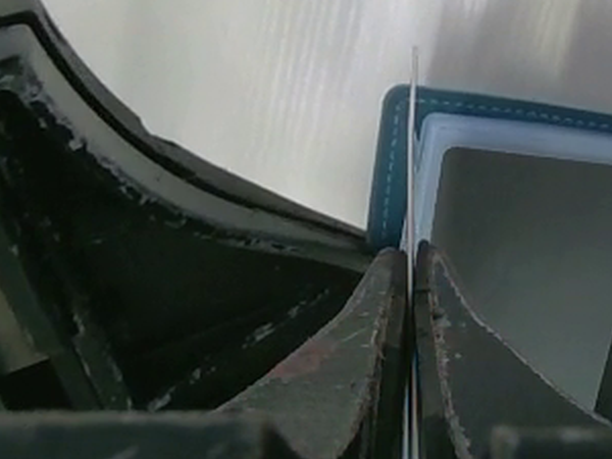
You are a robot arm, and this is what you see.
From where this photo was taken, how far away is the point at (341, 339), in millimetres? Approximately 101 millimetres.
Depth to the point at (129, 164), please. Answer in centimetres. Approximately 15.4 centimetres.
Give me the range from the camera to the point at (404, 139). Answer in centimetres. Approximately 17.8 centimetres.
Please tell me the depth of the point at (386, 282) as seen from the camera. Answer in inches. Approximately 4.9 inches.
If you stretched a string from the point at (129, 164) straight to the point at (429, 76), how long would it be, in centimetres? Approximately 10.6 centimetres.
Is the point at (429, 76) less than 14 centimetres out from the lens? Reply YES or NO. NO.
